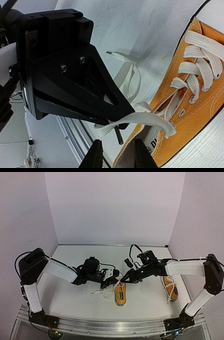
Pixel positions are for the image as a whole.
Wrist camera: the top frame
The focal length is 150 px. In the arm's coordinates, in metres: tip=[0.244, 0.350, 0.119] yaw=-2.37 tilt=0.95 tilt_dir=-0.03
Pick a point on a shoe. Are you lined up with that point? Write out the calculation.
Shoe: pixel (209, 89)
Where the gripper would land if lowered straight down: (184, 117)
Offset right in the picture ≈ 0.043 m
Offset up in the picture ≈ 0.035 m
Picture right, in the arm's axes = (cos(yaw), sin(yaw)) = (cos(-2.37), sin(-2.37)) = (-0.717, -0.697)
Picture up, in the arm's axes = (-sin(yaw), cos(yaw)) = (0.697, -0.717)
Move = offset right · picture right + offset up · picture up = 0.043 · (-0.717, -0.697) + 0.035 · (0.697, -0.717) = (-0.006, -0.055) m
Goal = tip + move = (0.244, 0.350) + (-0.006, -0.055) = (0.238, 0.295) m
Distance to move = √((-0.006)² + (-0.055)²) = 0.055 m
Lined up (within 0.02 m)? 0.055 ≥ 0.02, so no
